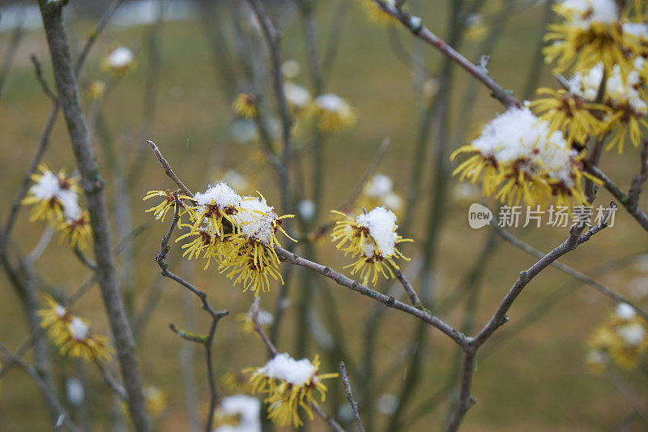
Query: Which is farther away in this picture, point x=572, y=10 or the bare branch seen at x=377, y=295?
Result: the bare branch seen at x=377, y=295
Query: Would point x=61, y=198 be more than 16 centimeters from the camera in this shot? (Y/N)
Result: Y
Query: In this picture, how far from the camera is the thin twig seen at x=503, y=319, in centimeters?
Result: 25.9 centimeters
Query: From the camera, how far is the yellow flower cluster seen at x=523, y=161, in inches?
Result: 9.0 inches
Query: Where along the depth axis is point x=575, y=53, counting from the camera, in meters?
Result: 0.211 meters
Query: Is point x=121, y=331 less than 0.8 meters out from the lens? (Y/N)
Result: Y
